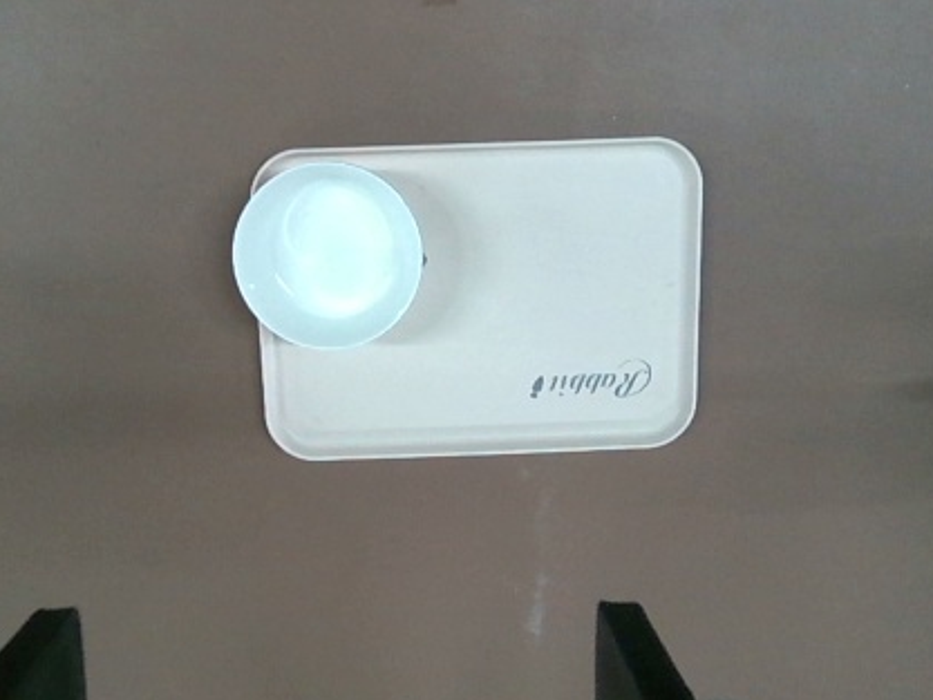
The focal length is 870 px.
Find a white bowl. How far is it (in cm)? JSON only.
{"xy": [330, 238], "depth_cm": 58.0}
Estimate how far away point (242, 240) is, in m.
0.55
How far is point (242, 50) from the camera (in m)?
0.57
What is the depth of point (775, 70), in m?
0.58
